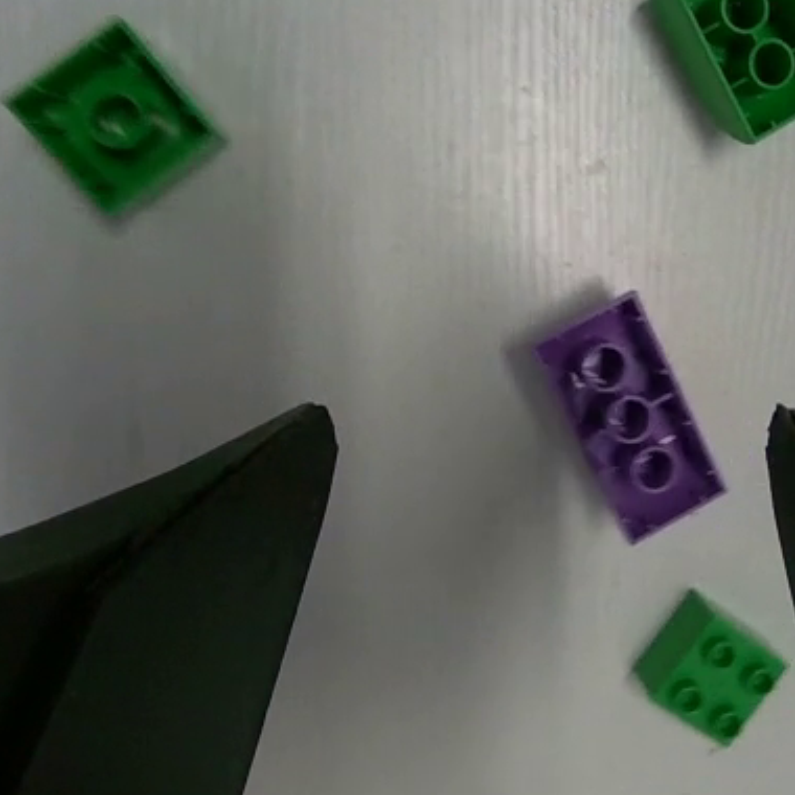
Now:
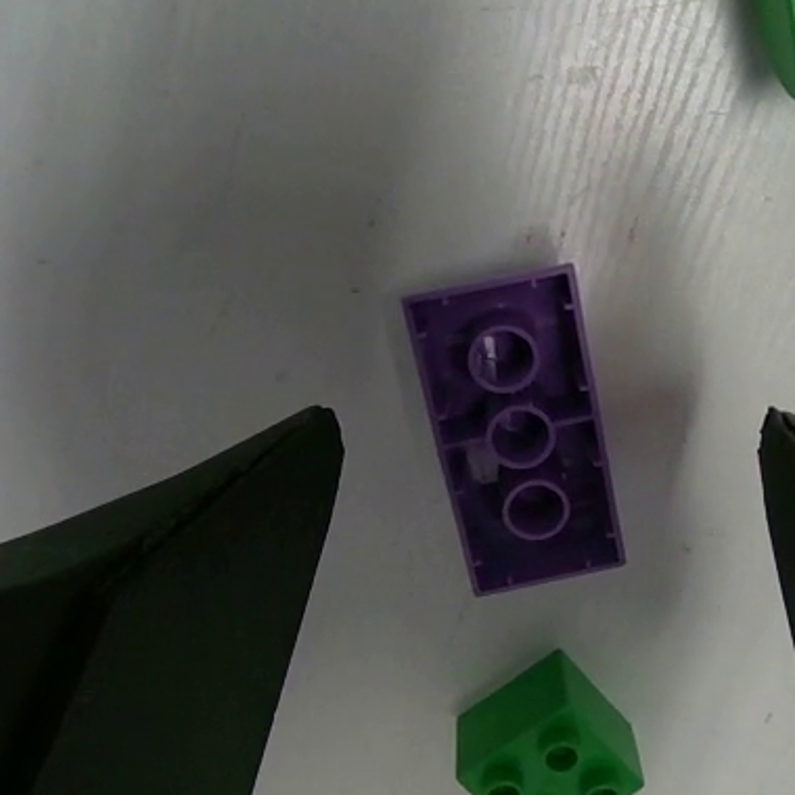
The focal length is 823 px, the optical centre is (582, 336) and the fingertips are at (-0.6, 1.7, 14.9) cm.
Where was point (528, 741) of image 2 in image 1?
[693, 657]
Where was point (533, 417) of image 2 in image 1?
[634, 404]
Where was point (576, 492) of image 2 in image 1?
[678, 449]
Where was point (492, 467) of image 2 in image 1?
[616, 448]
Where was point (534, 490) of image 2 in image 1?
[649, 456]
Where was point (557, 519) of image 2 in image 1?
[670, 472]
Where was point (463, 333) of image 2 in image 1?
[572, 358]
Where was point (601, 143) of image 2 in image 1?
[621, 208]
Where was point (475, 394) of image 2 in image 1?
[590, 398]
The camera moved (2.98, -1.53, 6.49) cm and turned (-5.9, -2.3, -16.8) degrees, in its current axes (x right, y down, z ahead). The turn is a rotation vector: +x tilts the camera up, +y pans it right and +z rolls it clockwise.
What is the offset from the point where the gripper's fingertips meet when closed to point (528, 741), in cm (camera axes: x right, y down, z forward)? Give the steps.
Same point in image 1: (693, 657)
Lens distortion: small
With the camera's turn undone = (693, 657) rotated by (5.9, 2.3, 16.8) degrees = (639, 587)
Parallax in y = 587 - 741 = -154 px
Pixels from centre = 587 - 336 = 251 px
Depth = (focal length * move down - pixels from centre * move ahead) / parallax = (823 * (-1.53) - 251 * 6.49) / (-154) = (-1259.19 - 1628.99) / (-154) = -2888.18 / (-154) = 18.8 cm
Right of the camera = (x - centre x) * depth / focal length = (528 - 582) * 18.8 / 823 = -1.2 cm
Down from the camera = (y - centre y) * depth / focal length = (741 - 336) * 18.8 / 823 = 9.3 cm
Offset = (right, down, depth) - fingertips = (-1.2, 9.3, 18.8) - (-0.6, 1.7, 14.9) = (-0.6, 7.6, 3.9) cm
Is that point where the fingertips would close? no
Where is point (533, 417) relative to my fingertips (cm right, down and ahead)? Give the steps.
Same point in image 1: (634, 404)
Lens distortion: small
With the camera's turn undone = (634, 404) rotated by (5.9, 2.3, 16.8) degrees = (657, 337)
Parallax in x = 657 - 533 = 124 px
Pixels from centre = 657 - 582 = 75 px
Depth = (focal length * move right - pixels from centre * move ahead) / parallax = (823 * 2.98 - 75 * 6.49) / 124 = (2452.54 - 486.75) / 124 = 1965.79 / 124 = 15.9 cm
Right of the camera = (x - centre x) * depth / focal length = (533 - 582) * 15.9 / 823 = -0.9 cm
Down from the camera = (y - centre y) * depth / focal length = (417 - 336) * 15.9 / 823 = 1.6 cm
Offset = (right, down, depth) - fingertips = (-0.9, 1.6, 15.9) - (-0.6, 1.7, 14.9) = (-0.3, -0.1, 1.0) cm
Is that point where the fingertips would close? maybe
